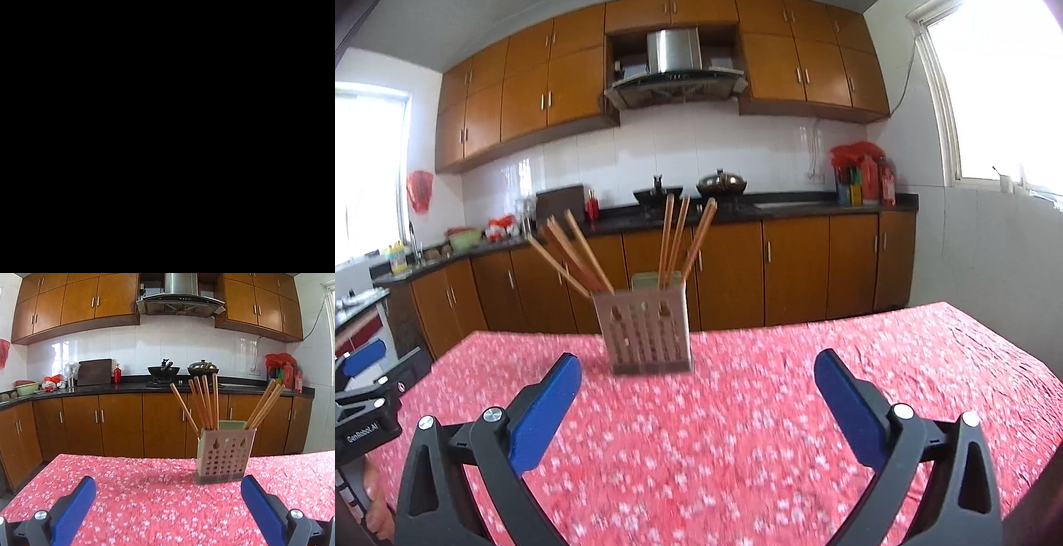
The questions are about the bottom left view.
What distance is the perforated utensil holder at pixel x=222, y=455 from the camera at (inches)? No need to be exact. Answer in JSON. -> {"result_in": 15}
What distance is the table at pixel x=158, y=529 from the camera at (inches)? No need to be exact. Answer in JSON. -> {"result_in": 10}
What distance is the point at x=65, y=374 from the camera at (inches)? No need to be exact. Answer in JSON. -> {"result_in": 70}
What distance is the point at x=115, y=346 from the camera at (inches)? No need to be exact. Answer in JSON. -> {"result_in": 74}
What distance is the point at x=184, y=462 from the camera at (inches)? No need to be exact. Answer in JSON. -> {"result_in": 20}
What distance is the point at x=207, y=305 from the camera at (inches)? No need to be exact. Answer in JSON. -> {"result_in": 58}
